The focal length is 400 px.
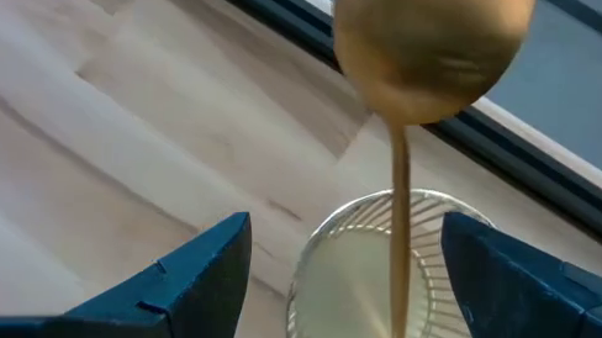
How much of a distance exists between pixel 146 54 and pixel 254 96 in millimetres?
75

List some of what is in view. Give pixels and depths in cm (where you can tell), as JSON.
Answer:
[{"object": "gold spoon", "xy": [434, 32], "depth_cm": 9.3}, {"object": "gold wire holder", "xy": [376, 297]}]

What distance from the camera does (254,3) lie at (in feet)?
0.863

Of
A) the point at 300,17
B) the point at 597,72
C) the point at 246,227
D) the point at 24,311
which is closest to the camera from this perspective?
the point at 246,227

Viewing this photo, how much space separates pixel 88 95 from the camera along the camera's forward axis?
252 mm

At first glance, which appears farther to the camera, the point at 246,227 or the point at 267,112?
the point at 267,112

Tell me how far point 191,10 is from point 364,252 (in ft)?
0.632

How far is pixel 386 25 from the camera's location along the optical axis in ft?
0.316

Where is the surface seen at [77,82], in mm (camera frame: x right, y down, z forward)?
(-138, -54, 255)

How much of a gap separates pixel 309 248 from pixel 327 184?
3.9 cm

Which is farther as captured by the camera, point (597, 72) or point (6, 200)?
point (597, 72)

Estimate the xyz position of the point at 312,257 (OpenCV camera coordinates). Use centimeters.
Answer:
(0.7, 5.0, 23.1)

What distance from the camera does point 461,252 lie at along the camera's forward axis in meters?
0.093

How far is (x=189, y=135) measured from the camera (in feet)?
0.813

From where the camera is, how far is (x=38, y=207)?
23.3cm

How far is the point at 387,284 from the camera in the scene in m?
0.227

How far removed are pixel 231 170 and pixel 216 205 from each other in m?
0.022

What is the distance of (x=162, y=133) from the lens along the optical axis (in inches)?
9.74
